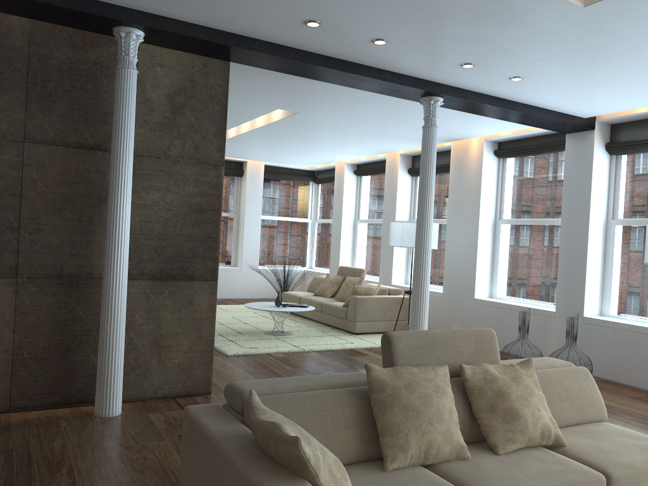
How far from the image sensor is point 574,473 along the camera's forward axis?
8.71 ft

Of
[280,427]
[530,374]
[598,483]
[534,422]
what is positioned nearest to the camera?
[280,427]

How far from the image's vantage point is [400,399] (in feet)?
8.74

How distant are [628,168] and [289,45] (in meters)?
4.44

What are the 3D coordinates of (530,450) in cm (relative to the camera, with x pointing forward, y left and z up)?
(288, -106, -107)

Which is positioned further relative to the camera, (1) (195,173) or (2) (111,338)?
(1) (195,173)

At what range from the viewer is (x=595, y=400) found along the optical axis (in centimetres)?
349

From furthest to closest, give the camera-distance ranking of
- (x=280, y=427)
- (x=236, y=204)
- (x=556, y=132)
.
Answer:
(x=236, y=204) > (x=556, y=132) > (x=280, y=427)

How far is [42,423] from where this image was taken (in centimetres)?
396

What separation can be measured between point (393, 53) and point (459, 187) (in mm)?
4257

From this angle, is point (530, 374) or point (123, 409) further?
point (123, 409)

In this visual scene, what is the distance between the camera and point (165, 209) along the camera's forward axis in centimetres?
464

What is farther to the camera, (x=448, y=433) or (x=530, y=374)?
(x=530, y=374)

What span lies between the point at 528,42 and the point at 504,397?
2.75 meters

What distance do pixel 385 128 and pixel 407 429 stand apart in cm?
575

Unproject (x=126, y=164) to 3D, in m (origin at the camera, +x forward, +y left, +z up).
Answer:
(4.19, 1.48, 0.58)

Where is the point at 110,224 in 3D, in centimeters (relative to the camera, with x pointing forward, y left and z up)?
(418, 159, 13)

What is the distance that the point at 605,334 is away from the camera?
641 centimetres

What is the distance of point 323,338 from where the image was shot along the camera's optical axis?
7.89 meters

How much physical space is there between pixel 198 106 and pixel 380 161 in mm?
6616

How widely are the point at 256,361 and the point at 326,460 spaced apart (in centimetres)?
434

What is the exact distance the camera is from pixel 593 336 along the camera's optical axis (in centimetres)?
654

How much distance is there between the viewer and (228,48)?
4.49 metres
